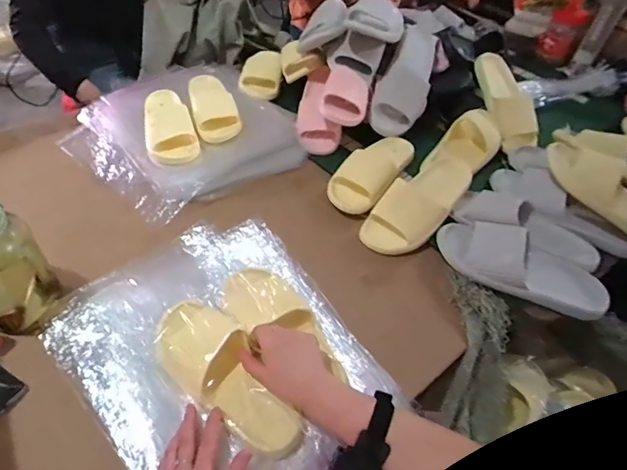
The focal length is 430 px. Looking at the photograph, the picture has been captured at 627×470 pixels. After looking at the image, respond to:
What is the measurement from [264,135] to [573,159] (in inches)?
24.32

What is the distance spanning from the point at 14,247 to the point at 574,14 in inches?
63.79

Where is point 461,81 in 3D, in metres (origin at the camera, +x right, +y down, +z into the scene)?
(0.364, -0.381, 1.095)

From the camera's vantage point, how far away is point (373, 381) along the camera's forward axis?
609 mm

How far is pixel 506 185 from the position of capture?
884 mm

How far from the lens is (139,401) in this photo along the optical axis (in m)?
0.547

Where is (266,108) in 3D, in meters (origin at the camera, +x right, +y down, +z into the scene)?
(-0.109, -0.293, 0.992)

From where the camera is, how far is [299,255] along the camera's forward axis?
2.581ft

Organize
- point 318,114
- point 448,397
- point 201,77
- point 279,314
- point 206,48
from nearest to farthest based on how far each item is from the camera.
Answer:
point 279,314
point 448,397
point 318,114
point 201,77
point 206,48

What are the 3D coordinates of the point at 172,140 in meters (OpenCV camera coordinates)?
(-0.286, -0.192, 0.852)

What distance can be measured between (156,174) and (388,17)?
0.597 metres

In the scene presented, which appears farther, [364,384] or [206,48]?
[206,48]

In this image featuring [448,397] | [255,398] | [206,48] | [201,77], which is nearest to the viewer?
[255,398]

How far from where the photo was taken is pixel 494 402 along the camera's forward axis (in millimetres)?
735

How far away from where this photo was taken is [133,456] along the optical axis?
51.0cm

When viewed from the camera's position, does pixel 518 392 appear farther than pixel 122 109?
No

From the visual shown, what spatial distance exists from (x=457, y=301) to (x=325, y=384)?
296mm

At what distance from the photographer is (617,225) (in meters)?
0.842

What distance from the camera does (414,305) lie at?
0.766 metres

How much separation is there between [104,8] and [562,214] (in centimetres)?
125.7

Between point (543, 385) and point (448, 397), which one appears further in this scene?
point (543, 385)

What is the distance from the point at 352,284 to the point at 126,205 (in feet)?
1.463

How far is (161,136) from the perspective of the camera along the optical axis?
869mm
